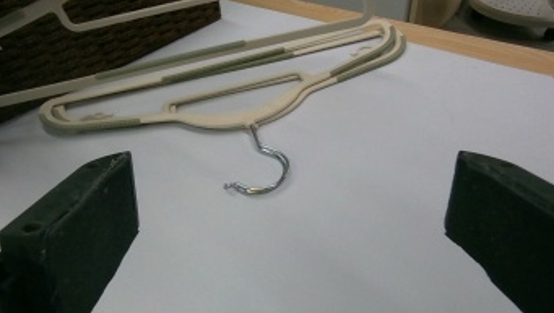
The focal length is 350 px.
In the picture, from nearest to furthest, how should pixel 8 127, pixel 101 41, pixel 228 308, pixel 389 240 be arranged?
pixel 228 308 → pixel 389 240 → pixel 8 127 → pixel 101 41

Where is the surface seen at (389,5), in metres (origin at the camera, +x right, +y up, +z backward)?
(0.466, 0.631, -1.470)

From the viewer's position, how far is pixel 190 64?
433 millimetres

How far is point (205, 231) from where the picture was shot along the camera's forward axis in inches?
9.83

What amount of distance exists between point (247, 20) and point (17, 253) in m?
0.512

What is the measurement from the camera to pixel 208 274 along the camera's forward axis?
22.5 cm

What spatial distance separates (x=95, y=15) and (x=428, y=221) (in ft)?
1.319

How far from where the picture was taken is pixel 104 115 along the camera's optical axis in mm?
358

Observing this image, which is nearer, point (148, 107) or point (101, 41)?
point (148, 107)

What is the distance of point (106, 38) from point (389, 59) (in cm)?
33.1

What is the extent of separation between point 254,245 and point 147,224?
8.3 centimetres

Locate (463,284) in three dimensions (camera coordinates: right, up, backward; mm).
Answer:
(107, -74, -210)

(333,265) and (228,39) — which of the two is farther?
(228,39)

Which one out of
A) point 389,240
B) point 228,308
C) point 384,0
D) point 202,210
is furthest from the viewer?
point 384,0

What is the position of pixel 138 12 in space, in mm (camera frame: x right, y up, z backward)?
(-170, 178, -418)

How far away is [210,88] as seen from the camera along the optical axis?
15.28 inches

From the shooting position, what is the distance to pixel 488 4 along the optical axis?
1.626 m

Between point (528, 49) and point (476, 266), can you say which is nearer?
point (476, 266)

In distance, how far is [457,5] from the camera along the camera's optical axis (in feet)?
5.955

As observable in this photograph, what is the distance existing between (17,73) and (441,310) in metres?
0.435

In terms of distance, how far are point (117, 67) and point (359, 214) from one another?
1.165ft

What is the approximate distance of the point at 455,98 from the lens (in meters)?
0.338

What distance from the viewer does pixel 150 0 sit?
0.433 m
